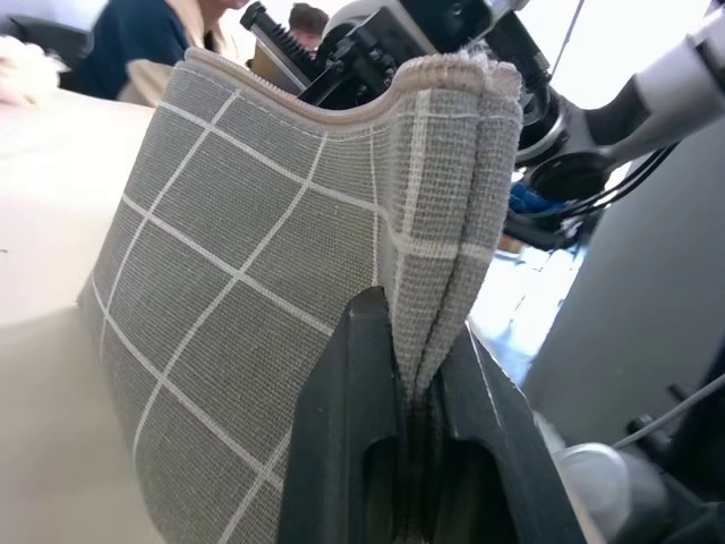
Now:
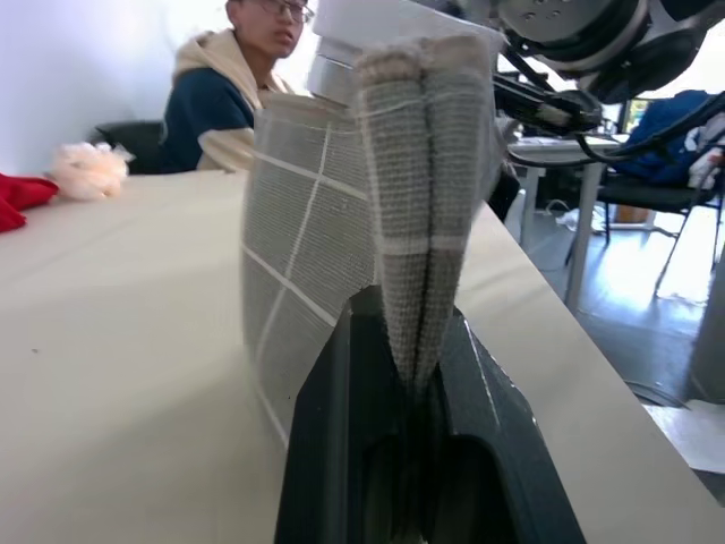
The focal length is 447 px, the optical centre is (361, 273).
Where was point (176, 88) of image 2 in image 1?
[112, 3]
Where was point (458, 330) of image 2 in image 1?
on the gripper
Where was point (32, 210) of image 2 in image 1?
out of view
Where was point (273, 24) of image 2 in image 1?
out of view
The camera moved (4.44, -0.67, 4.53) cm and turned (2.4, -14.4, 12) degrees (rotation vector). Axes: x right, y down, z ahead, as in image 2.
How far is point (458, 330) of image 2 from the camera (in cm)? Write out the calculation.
In image 1: it moves with the camera, so can't triangulate
Estimated depth: about 7.0 cm
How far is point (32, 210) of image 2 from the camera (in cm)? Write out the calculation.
In image 1: out of view, so can't triangulate
Estimated depth: about 53.1 cm
